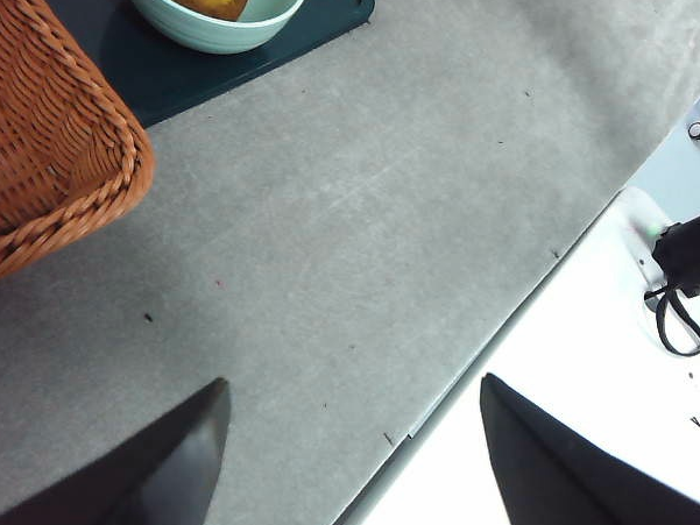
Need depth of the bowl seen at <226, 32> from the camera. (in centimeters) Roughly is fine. Around 32 centimeters.
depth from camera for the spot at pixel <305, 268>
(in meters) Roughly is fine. Estimated at 0.34 meters.
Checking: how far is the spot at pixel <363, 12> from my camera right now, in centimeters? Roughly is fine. Approximately 43 centimeters.
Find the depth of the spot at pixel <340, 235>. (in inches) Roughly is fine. I'd estimate 14 inches.
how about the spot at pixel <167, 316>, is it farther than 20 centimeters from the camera yes
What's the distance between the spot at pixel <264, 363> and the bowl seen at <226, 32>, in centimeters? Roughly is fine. Roughly 20 centimeters.
